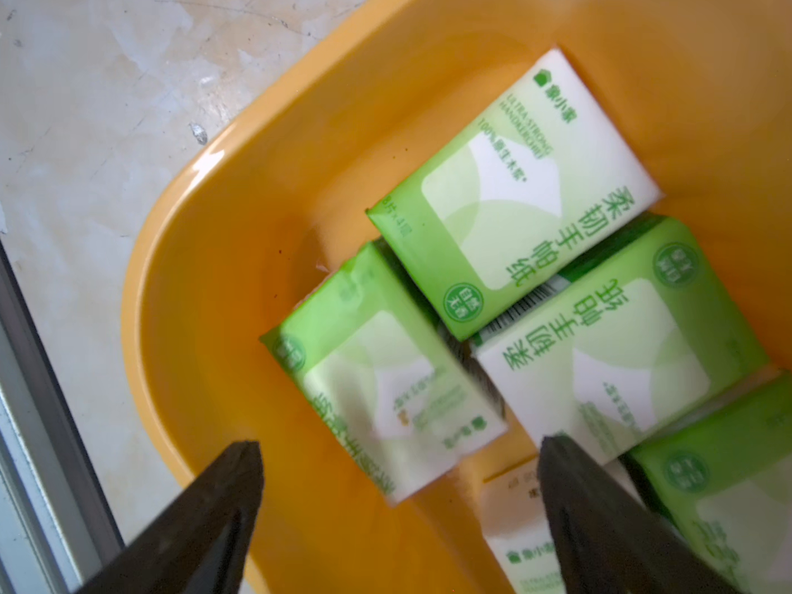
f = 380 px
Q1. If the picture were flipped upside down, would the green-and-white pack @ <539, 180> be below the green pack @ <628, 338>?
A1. yes

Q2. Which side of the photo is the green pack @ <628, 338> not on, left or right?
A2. left

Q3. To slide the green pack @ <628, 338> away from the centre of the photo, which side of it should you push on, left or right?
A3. left

